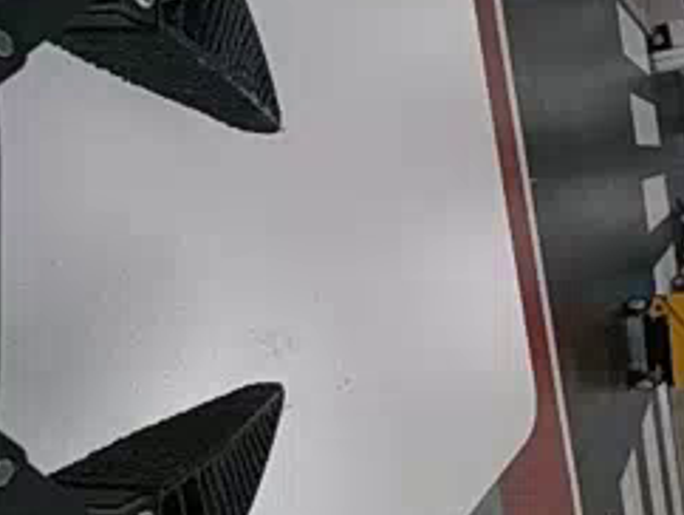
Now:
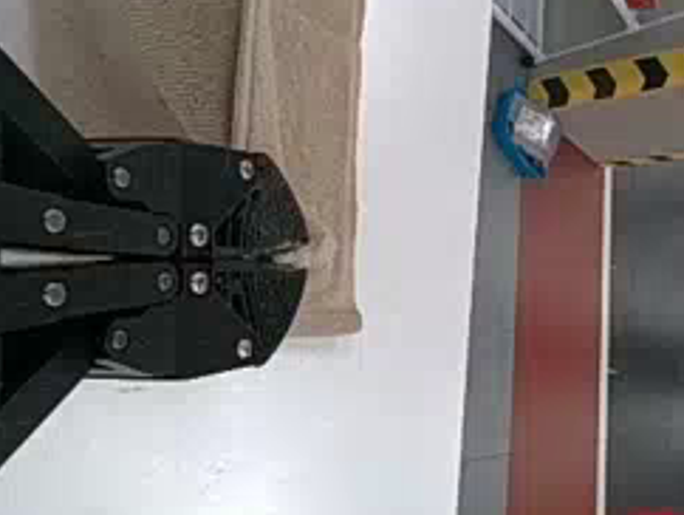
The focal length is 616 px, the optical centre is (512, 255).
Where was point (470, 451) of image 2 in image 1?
hidden
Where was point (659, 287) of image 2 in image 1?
[559, 86]
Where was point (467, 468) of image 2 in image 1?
hidden
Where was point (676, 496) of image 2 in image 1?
[602, 275]
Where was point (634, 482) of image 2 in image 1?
[567, 273]
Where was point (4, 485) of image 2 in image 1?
[292, 479]
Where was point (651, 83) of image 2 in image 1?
out of view
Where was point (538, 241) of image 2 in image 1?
hidden
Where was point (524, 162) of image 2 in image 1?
out of view
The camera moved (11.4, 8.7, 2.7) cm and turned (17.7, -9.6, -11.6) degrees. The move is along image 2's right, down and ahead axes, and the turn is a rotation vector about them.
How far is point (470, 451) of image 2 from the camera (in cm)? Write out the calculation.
In image 1: hidden, so can't triangulate
Depth by eye ~ 190.6 cm
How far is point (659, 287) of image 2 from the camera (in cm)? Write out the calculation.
In image 1: (559, 86)
Lens distortion: small
With the camera's turn undone = (559, 86) rotated by (-17.7, 9.6, 11.6) degrees = (676, 301)
Shift in x = 676 - 659 = 17 px
Pixels from centre = 676 - 512 = 164 px
Depth = (focal length * move right - pixels from centre * move ahead) / shift = (616 * 11.4 - 164 * 2.7) / 17 = (7022.4 - 442.8) / 17 = 6579.6 / 17 = 387.0 cm
